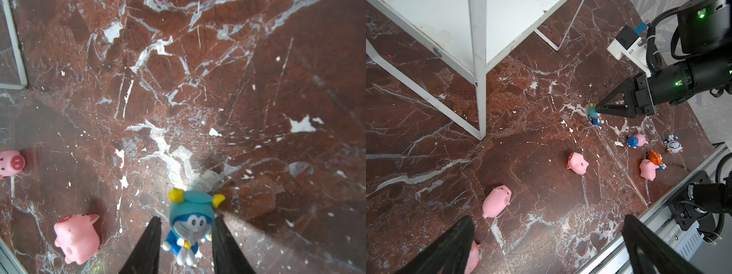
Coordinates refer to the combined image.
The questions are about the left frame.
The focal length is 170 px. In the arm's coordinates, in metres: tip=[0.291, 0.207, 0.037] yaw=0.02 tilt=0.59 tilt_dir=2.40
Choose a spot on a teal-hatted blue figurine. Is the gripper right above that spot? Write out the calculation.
Teal-hatted blue figurine: pixel (191, 226)
Where the gripper would land: (183, 223)
Gap right in the picture ≈ 0.005 m
Gap up in the picture ≈ -0.001 m
Picture right, in the arm's axes = (cos(yaw), sin(yaw)) = (cos(0.02), sin(0.02)) = (1.000, 0.020)
Picture up, in the arm's axes = (-sin(yaw), cos(yaw)) = (-0.020, 1.000)
Move = gap right × picture right + gap up × picture up = 0.005 × (1.000, 0.020) + (-0.001) × (-0.020, 1.000) = (0.005, -0.001) m
Goal = tip + move = (0.291, 0.207) + (0.005, -0.001) = (0.296, 0.206) m
Length of the move = √(0.005² + (-0.001)²) = 0.005 m
Lined up (within 0.02 m)? 0.005 < 0.02, so yes
